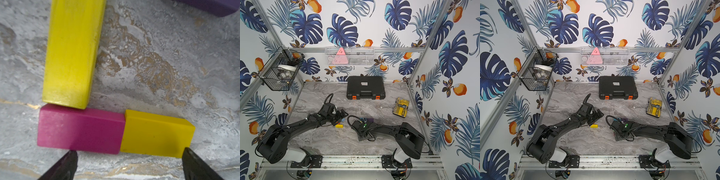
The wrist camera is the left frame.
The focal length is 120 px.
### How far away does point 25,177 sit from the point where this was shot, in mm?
around 115 mm

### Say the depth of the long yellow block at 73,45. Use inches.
around 3.1 in

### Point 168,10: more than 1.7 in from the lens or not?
yep

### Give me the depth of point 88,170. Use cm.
around 11.6 cm

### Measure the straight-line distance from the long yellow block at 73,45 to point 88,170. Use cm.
around 10.5 cm

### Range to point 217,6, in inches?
around 3.2 in

